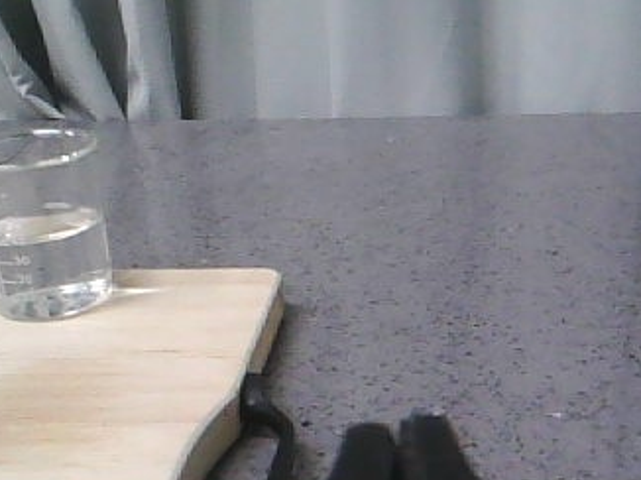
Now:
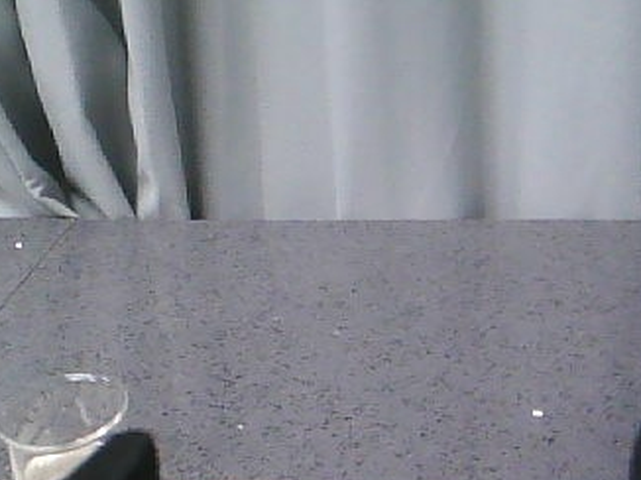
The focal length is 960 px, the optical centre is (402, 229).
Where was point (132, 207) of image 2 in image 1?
[122, 108]
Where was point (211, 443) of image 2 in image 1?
[194, 258]
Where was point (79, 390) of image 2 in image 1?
[46, 141]
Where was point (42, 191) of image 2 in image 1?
[29, 89]
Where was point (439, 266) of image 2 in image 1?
[437, 145]
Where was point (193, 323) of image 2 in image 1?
[180, 184]
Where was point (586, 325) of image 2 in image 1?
[591, 179]
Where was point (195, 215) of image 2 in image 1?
[186, 116]
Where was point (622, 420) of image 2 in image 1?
[630, 238]
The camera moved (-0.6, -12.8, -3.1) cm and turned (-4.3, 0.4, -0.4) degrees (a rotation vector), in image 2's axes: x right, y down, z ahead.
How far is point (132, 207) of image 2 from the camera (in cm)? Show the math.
Match in image 1: (122, 108)
Lens distortion: small
Corrected for the turn = (122, 108) rotated by (4.3, -0.4, 0.4) degrees = (112, 32)
Disparity in y = 32 - 207 = -175 px
Pixels from centre = 32 - 229 = -197 px
Depth = (focal length · move down - pixels from centre · move ahead) / disparity = (960 · (-12.8) - (-197) · (-3.1)) / (-175) = (-12288 - 610.7) / (-175) = -12898.7 / (-175) = 73.7 cm
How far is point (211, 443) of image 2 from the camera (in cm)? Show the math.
Match in image 1: (194, 258)
Lens distortion: small
Corrected for the turn = (194, 258) rotated by (4.3, -0.4, 0.4) degrees = (187, 184)
Disparity in y = 184 - 443 = -259 px
Pixels from centre = 184 - 229 = -45 px
Depth = (focal length · move down - pixels from centre · move ahead) / disparity = (960 · (-12.8) - (-45) · (-3.1)) / (-259) = (-12288 - 139.5) / (-259) = -12427.5 / (-259) = 48.0 cm
